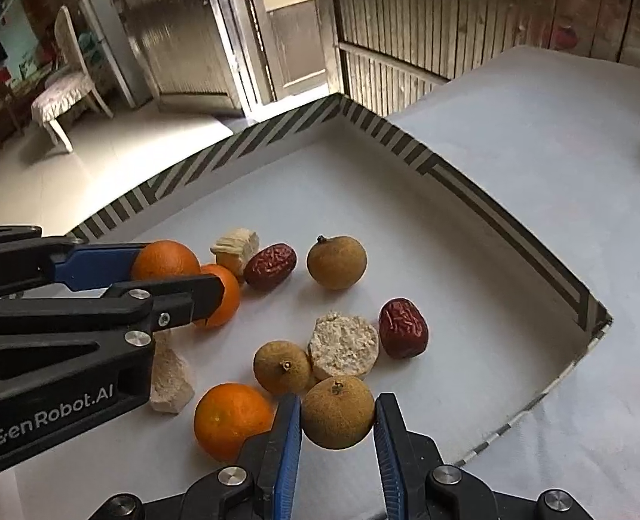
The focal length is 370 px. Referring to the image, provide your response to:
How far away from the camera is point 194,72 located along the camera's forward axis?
1.772 meters

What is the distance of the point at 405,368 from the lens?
0.506ft

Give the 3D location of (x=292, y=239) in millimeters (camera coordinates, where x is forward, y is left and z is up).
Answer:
(209, 16, 11)

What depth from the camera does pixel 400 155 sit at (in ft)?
0.701

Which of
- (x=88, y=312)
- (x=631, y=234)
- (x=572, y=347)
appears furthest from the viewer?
(x=631, y=234)

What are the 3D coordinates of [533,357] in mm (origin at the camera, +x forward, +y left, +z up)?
(145, -99, -42)

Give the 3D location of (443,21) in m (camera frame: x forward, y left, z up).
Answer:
(0.620, -0.246, 0.507)

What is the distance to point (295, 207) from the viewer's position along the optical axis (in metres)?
0.224

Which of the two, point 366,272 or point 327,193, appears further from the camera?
point 327,193

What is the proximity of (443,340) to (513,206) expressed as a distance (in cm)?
10.8

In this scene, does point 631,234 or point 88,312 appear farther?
point 631,234

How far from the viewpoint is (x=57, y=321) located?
0.247 feet

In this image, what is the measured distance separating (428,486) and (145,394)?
72 mm

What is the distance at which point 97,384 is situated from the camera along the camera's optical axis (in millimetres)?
67

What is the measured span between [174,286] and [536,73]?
16.46 inches

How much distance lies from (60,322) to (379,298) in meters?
0.139

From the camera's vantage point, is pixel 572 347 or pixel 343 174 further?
pixel 343 174

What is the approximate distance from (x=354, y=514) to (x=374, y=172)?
19.3 centimetres

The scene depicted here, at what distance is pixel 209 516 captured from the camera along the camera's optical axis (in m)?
0.058

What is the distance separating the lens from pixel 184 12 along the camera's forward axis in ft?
4.719

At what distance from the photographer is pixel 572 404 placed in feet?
0.430

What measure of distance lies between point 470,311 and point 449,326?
0.54 inches

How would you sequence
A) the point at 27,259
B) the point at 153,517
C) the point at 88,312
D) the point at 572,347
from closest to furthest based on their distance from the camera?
the point at 153,517 < the point at 88,312 < the point at 27,259 < the point at 572,347
